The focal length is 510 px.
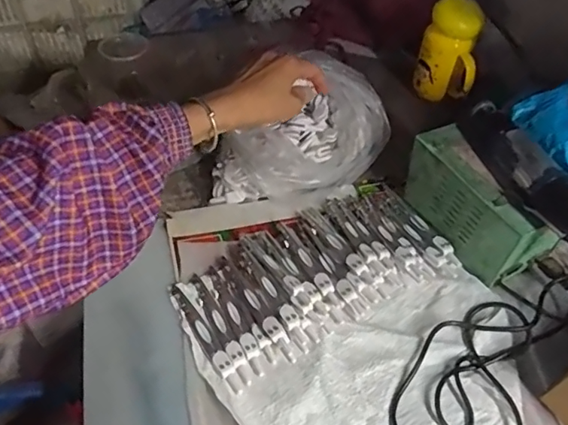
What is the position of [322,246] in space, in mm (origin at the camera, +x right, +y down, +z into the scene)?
(41, 37, 548)

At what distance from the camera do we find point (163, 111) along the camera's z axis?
41.5 centimetres

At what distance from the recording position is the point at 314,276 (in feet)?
1.689

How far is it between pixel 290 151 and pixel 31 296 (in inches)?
11.96

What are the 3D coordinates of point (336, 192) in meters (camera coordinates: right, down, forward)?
(0.064, -0.024, 0.612)

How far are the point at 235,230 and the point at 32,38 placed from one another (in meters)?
0.882

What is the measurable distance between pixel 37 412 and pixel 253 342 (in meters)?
0.748

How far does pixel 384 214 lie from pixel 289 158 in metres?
0.132

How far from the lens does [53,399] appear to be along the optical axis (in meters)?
1.008

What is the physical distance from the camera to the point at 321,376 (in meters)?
0.458

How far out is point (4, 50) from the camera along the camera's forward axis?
1179 mm

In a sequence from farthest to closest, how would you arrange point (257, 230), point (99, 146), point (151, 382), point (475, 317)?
point (257, 230)
point (475, 317)
point (151, 382)
point (99, 146)

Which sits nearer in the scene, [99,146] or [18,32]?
[99,146]

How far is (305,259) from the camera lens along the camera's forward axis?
1.764ft

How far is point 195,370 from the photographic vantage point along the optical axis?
1.507 feet

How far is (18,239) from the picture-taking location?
0.315 meters

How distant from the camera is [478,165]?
1.734 ft

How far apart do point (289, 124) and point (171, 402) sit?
31.7 centimetres

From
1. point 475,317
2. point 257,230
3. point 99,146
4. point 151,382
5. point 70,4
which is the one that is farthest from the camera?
point 70,4

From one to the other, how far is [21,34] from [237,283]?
0.953 metres

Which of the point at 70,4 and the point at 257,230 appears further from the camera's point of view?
the point at 70,4

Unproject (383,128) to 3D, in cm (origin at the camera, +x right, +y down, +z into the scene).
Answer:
(12.3, -10.5, 62.9)

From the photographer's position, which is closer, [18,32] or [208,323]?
[208,323]
